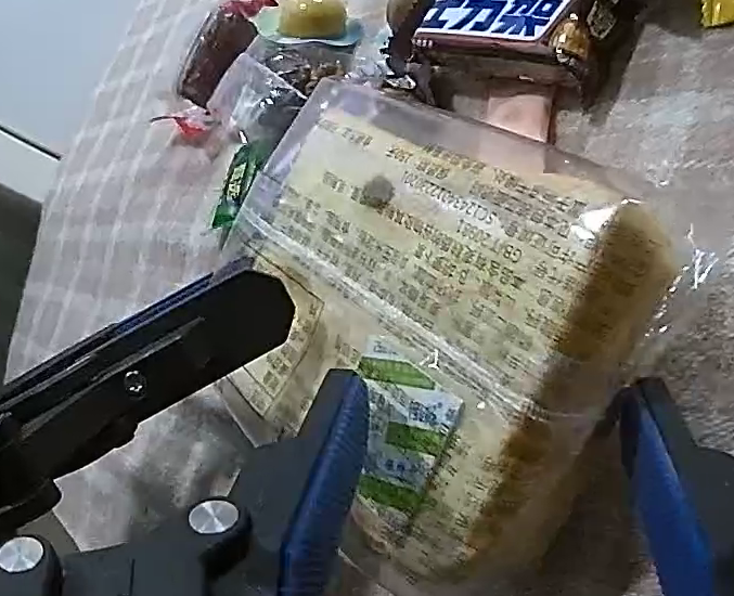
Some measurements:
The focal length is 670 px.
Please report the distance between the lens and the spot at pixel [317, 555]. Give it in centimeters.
It's roughly 8.5 centimeters from the lens.
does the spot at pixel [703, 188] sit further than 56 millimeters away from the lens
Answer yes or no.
yes
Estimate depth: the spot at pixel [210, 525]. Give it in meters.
Estimated at 0.080 meters.
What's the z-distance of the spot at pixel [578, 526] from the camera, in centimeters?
13.4 centimeters from the camera.
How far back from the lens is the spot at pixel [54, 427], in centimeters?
Its depth is about 11.8 centimeters.
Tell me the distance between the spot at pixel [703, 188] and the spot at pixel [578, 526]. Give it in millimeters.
Close to 81 millimeters.
